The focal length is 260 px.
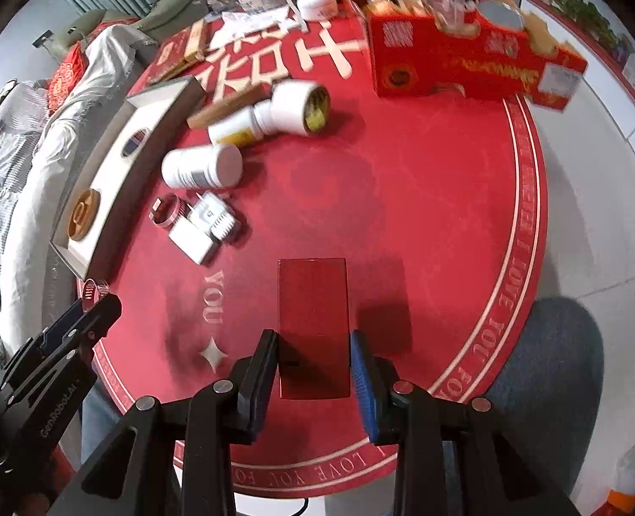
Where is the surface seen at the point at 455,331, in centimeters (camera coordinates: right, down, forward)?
(9.0, 4.7, 14.9)

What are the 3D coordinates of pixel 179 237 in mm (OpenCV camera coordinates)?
(-119, -19, 205)

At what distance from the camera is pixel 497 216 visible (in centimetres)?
16.2

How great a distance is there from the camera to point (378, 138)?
20.0 centimetres

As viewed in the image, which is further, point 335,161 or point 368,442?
point 335,161

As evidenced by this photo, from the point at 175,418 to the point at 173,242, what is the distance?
19.5 centimetres

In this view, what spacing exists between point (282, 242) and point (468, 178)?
6.05 inches

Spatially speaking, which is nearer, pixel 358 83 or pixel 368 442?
pixel 368 442

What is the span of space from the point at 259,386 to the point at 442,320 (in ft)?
0.417

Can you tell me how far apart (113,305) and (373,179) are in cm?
20.6

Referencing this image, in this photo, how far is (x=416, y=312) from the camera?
0.159 metres

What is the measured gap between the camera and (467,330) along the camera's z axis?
147 millimetres

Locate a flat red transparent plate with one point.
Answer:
(313, 319)

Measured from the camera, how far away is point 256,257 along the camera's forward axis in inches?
7.63

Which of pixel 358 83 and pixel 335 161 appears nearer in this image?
pixel 335 161

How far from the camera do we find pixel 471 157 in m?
0.178

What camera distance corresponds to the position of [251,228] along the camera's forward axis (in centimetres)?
20.2

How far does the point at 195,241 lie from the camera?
199 millimetres
